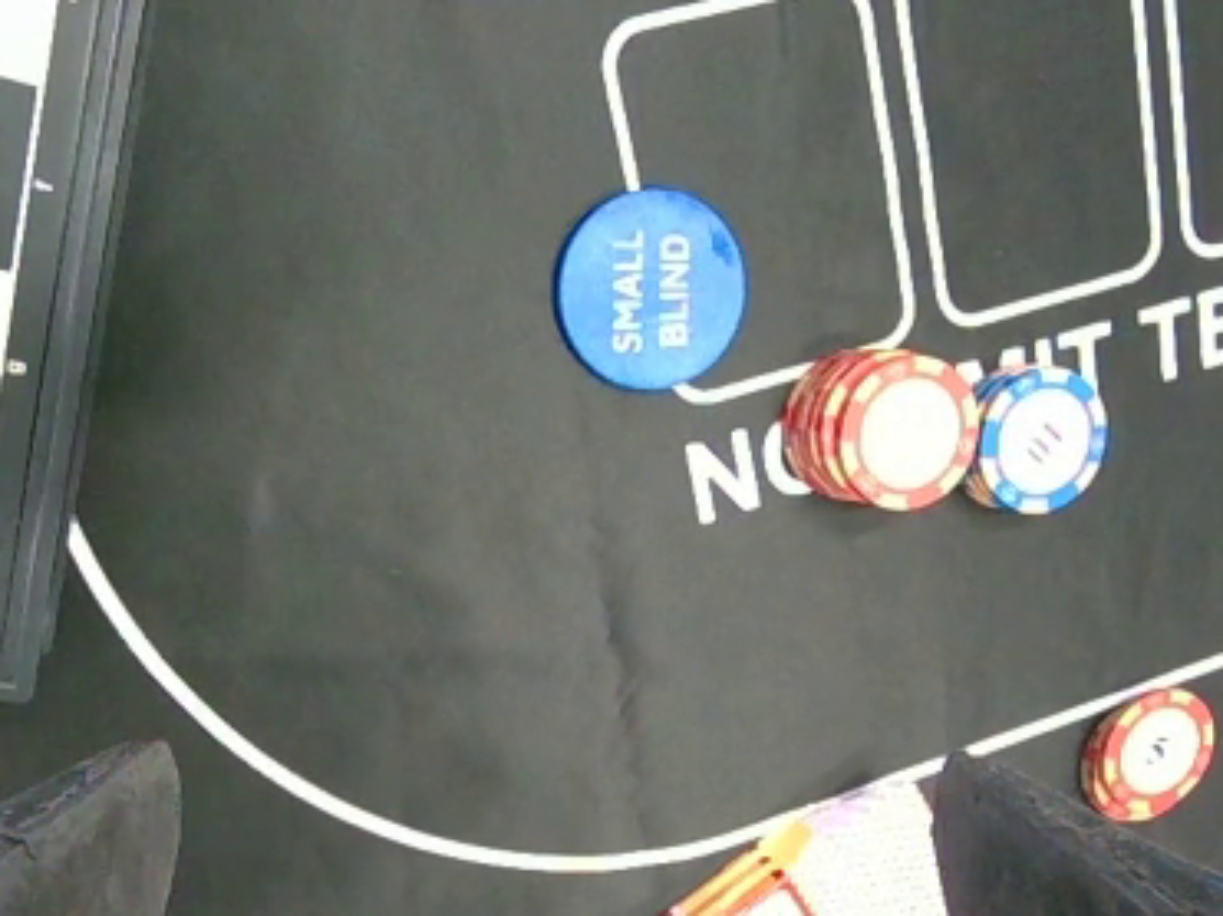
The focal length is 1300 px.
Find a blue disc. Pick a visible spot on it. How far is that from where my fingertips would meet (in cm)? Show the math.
Where the fingertips would meet: at (552, 781), depth ≈ 14.9 cm
Blue disc: at (647, 268), depth ≈ 31.9 cm
Ahead = object depth - fingertip depth = 31.9 - 14.9 = 17.0 cm
Right of the fingertips ≈ 2.1 cm
Down from the fingertips ≈ -10.6 cm
Total distance = sqrt(ahead^2 + right^2 + down^2) = sqrt(17.0^2 + 2.1^2 + (-10.6)^2) = 20.1 cm
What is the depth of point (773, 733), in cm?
36.9
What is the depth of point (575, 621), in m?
0.343
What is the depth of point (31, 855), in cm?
11.1
